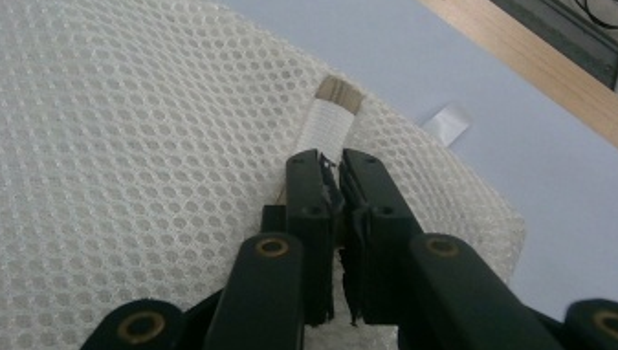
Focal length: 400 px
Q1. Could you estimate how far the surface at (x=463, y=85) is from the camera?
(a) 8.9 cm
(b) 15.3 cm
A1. (b)

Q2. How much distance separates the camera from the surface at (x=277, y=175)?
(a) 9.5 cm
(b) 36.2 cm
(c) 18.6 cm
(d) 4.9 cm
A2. (a)

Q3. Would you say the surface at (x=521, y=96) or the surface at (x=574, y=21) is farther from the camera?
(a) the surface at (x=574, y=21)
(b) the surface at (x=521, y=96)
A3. (a)

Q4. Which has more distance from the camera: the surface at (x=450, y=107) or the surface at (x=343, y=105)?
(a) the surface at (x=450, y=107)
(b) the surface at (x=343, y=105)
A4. (a)

